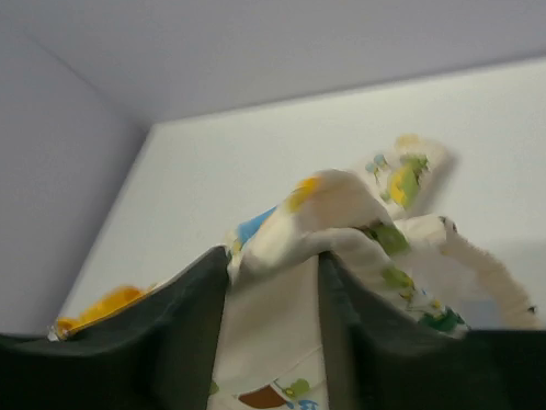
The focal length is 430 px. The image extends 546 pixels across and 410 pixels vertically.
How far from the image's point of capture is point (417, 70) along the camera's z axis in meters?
0.538

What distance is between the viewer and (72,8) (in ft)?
2.117

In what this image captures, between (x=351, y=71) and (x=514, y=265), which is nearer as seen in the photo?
(x=514, y=265)

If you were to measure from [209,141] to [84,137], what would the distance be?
0.872 ft

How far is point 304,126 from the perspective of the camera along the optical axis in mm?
652

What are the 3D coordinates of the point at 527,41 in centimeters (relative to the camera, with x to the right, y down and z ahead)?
(27.5, -17.7, 45.1)

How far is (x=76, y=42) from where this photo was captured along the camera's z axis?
0.726 m

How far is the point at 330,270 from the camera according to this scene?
0.118 metres

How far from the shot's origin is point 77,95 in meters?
0.846

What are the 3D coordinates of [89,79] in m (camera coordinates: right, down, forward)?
(-0.348, -0.238, 0.822)

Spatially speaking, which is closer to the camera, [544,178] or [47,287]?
[544,178]

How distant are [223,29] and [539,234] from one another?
17.94 inches

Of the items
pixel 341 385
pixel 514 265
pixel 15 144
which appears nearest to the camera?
pixel 341 385

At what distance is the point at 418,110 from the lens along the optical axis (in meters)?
0.539

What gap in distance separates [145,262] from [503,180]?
554 millimetres

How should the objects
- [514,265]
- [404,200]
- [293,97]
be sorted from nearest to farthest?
[514,265]
[404,200]
[293,97]

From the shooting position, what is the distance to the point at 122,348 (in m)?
0.064

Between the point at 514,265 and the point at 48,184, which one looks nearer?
the point at 514,265

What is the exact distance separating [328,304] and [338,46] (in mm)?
502

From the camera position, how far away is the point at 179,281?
0.362ft

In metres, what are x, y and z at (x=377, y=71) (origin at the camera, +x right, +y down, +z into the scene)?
(0.138, -0.175, 0.561)

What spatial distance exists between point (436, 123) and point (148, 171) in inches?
22.55

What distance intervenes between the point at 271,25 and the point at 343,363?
541 mm
